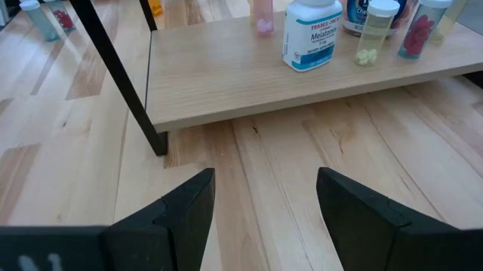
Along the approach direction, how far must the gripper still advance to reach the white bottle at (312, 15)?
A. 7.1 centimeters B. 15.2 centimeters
B

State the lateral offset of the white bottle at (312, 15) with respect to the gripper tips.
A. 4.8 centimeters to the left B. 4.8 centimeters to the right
B

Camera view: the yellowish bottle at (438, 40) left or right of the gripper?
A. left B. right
B

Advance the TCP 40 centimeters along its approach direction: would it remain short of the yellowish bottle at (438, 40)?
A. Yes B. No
B

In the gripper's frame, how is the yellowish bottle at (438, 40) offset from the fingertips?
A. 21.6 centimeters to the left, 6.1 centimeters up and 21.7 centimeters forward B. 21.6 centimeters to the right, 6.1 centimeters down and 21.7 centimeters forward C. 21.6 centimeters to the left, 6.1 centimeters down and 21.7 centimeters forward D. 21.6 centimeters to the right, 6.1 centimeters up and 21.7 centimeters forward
D

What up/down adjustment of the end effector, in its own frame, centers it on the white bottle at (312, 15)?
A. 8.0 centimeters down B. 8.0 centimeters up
B

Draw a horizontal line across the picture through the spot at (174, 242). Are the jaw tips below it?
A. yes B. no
B

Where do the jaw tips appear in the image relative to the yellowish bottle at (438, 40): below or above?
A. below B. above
A

